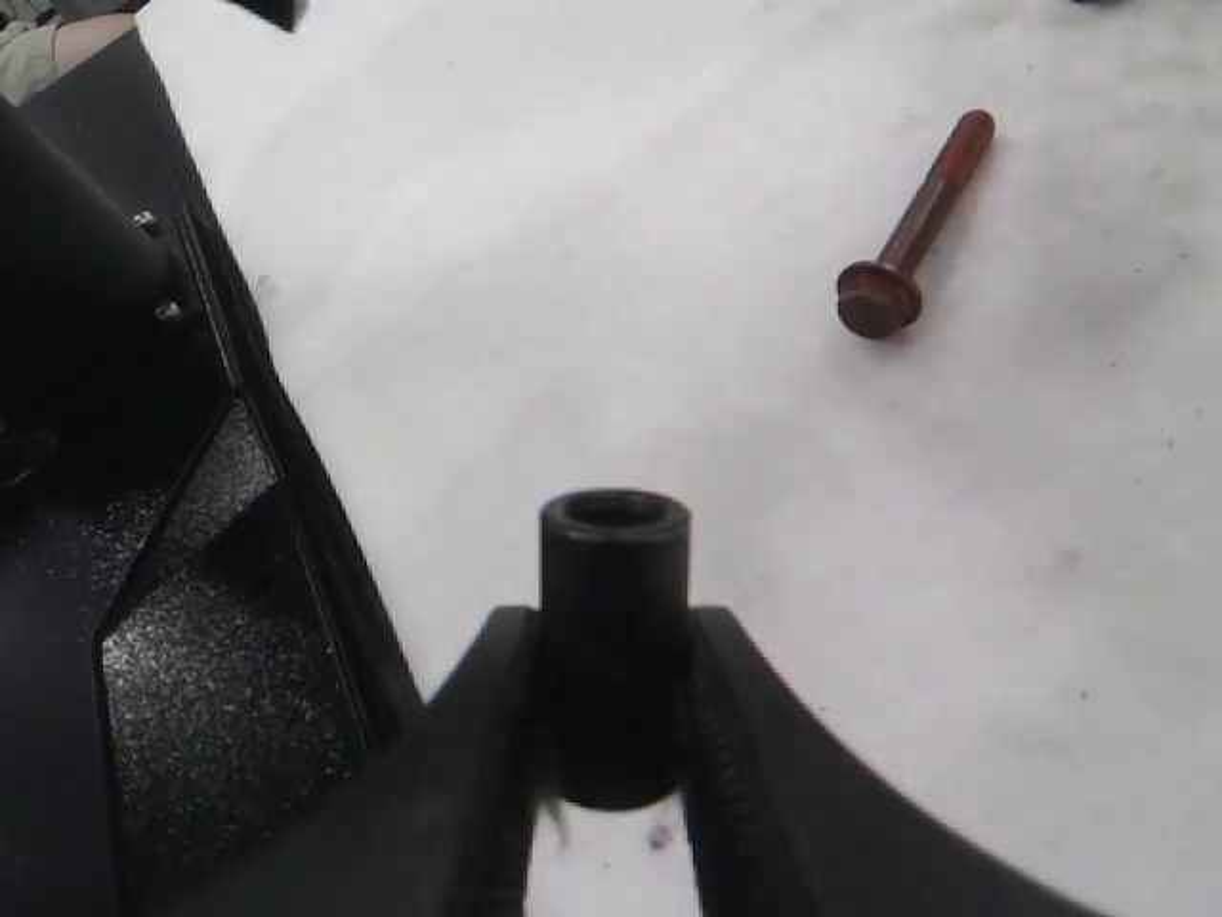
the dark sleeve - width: 1.7cm
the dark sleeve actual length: 3.6cm
